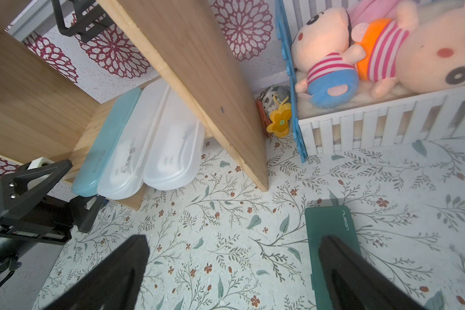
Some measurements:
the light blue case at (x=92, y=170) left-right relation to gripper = left
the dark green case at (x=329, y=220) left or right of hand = right
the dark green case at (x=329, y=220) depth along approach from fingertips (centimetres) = 15
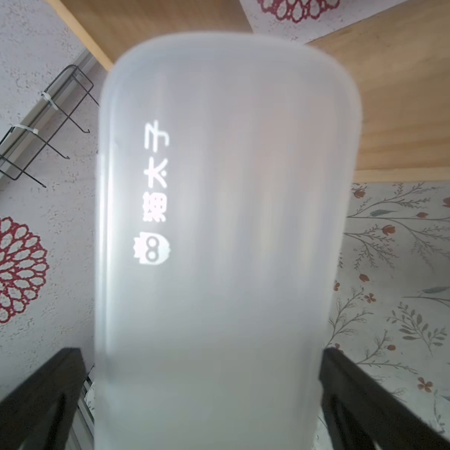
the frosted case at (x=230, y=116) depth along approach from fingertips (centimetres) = 2
